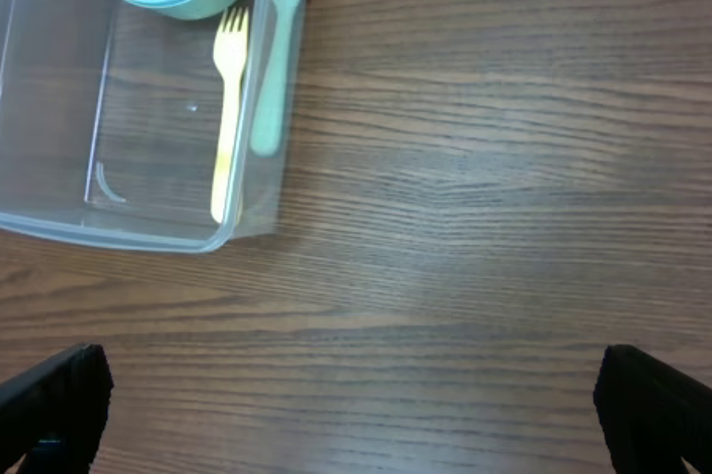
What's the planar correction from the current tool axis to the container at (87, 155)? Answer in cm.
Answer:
Move the gripper 20.4cm to the left and 7.2cm down.
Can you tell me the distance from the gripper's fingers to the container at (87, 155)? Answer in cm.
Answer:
The fingertips are 37.1cm from the container at (87, 155).
